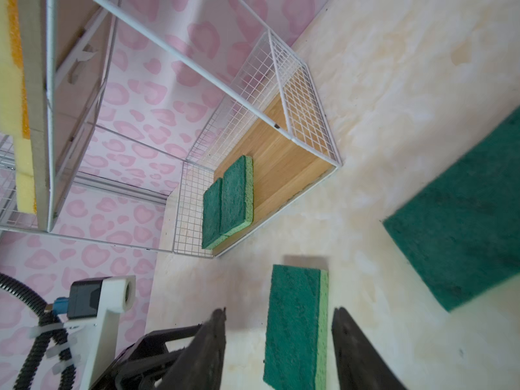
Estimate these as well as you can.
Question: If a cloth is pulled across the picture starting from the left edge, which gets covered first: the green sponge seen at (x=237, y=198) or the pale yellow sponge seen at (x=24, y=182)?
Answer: The pale yellow sponge.

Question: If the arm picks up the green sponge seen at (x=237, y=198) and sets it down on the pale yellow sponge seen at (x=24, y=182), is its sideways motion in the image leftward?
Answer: Yes.

